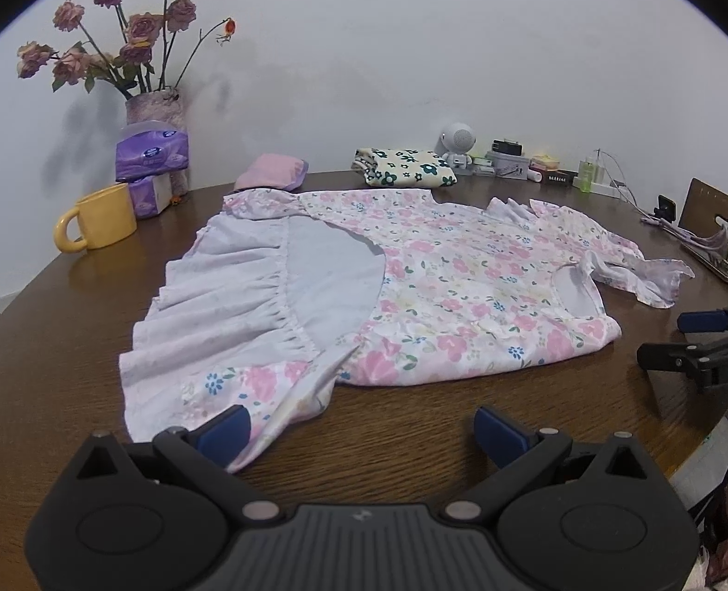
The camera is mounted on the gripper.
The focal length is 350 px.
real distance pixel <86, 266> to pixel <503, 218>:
55.7 cm.
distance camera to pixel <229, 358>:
17.6 cm.
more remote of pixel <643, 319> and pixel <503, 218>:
Pixel <503, 218>.
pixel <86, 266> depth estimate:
34.1 cm.
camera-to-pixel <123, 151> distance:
43.0 cm.
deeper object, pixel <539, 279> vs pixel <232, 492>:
Pixel <539, 279>.
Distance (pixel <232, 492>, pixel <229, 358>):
12.4 cm.
